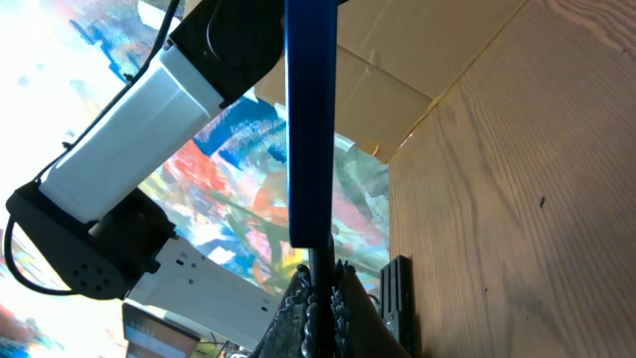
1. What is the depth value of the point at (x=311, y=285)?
approx. 3.3 inches
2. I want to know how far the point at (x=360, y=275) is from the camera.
approx. 48.9 inches
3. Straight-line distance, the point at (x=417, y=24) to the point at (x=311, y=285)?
approx. 27.3 inches
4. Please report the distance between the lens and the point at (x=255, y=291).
approx. 14.5 inches
